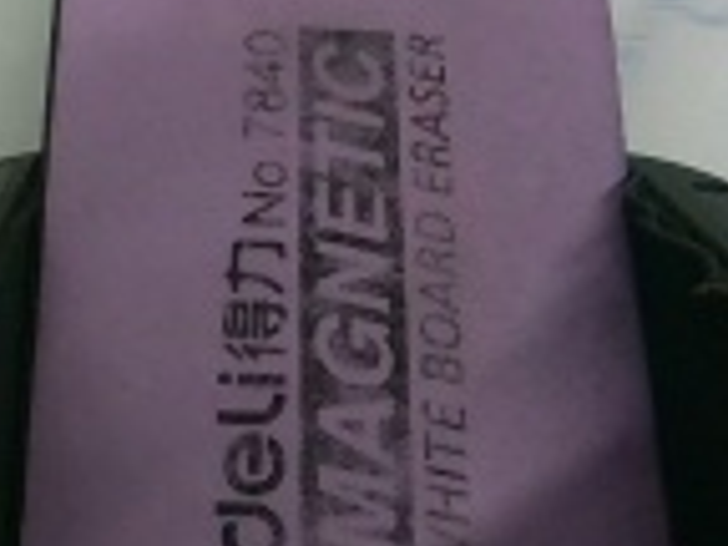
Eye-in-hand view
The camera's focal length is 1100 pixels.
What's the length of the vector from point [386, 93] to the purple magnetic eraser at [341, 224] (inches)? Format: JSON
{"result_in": 0.5}
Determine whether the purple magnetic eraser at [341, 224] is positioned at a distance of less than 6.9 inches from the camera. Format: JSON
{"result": true}
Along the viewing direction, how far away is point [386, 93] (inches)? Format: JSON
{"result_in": 3.5}
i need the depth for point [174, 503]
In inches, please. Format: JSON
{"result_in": 3.1}
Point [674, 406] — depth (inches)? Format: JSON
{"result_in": 3.3}
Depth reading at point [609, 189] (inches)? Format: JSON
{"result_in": 3.6}
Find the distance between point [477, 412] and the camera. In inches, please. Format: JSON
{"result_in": 3.3}
